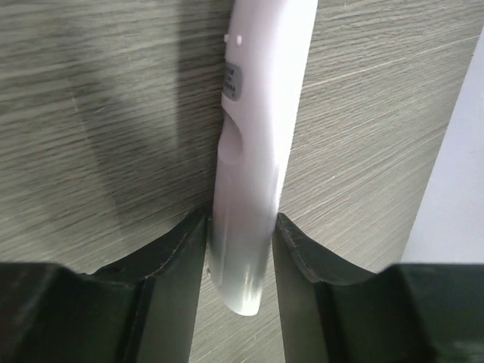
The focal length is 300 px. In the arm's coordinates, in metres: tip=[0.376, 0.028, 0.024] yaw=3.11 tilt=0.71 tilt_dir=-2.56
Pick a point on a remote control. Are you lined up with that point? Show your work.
Remote control: pixel (261, 113)
Where the gripper would land if it went straight down: (237, 217)
Gap right in the image: about 0.001 m
Gap up in the image: about 0.056 m
Image right, in the arm's axes = (cos(yaw), sin(yaw)) = (cos(3.11), sin(3.11)) = (-1.000, 0.032)
Image up, in the arm's axes = (-sin(yaw), cos(yaw)) = (-0.032, -1.000)
Move = gap right * image right + gap up * image up = 0.001 * (-1.000, 0.032) + 0.056 * (-0.032, -1.000) = (-0.003, -0.056) m
Goal = tip + move = (0.376, 0.028) + (-0.003, -0.056) = (0.373, -0.028) m
Distance to move = sqrt((-0.003)^2 + (-0.056)^2) = 0.056 m
Lined up (within 0.02 m)? 0.056 >= 0.02, so no
